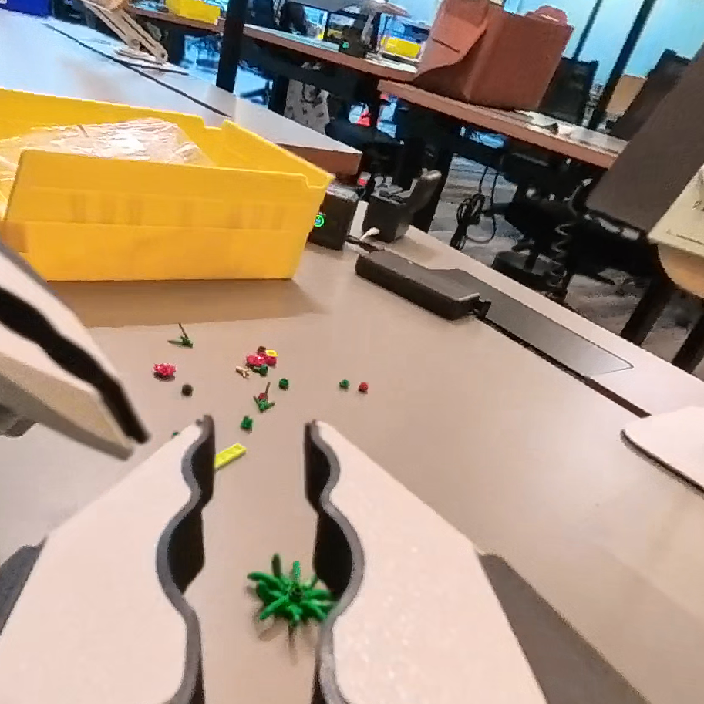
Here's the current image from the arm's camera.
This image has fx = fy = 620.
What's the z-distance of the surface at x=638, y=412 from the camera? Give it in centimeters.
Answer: Approximately 60.5 cm.
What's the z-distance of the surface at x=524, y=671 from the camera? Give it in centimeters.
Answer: Approximately 7.2 cm.
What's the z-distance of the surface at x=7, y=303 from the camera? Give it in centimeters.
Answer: Approximately 22.8 cm.
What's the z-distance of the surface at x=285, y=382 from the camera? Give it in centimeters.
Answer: Approximately 45.4 cm.
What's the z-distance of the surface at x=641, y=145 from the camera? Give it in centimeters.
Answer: Approximately 55.6 cm.
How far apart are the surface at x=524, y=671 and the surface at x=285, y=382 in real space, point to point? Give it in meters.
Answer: I'd say 0.388 m.
